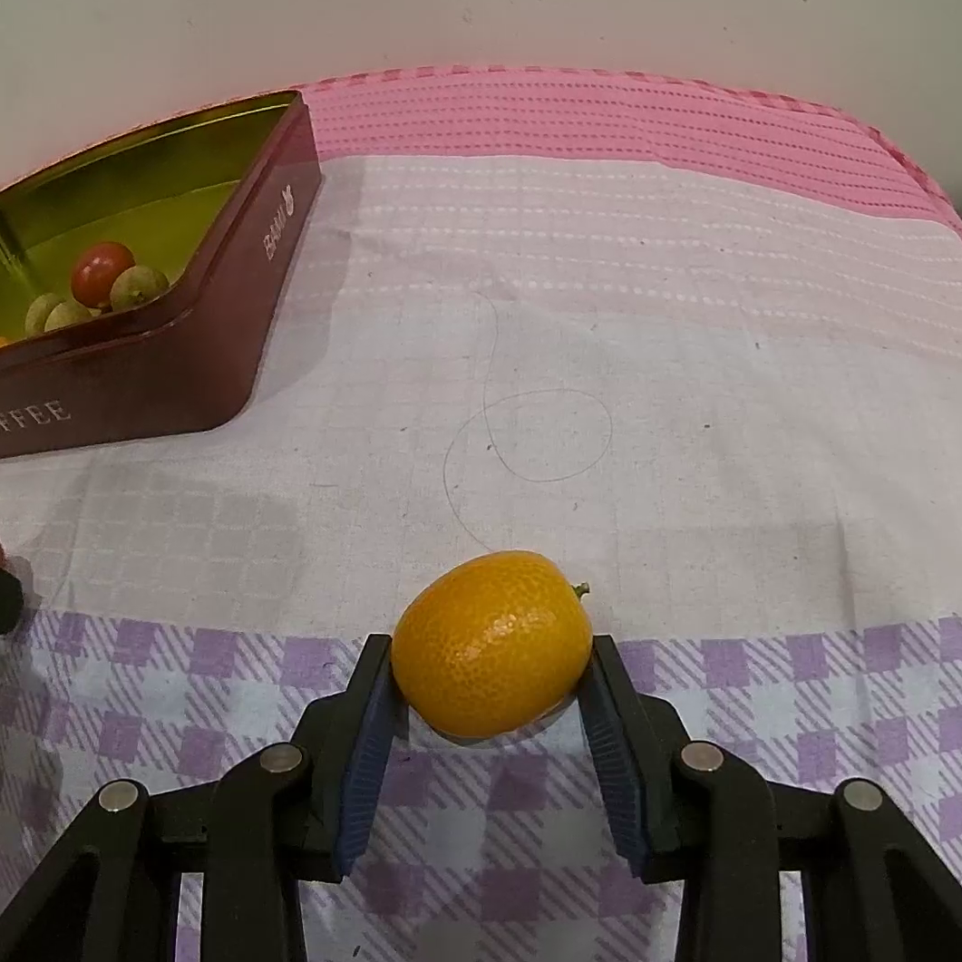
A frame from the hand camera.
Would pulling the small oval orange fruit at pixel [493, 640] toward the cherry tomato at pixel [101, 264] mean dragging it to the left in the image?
yes

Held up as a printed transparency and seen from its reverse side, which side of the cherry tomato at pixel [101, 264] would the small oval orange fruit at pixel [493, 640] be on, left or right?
left

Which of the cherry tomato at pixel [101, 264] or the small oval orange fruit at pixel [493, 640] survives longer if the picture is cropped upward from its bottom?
the cherry tomato

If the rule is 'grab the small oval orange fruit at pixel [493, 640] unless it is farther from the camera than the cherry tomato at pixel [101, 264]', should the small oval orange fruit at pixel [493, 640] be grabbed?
yes

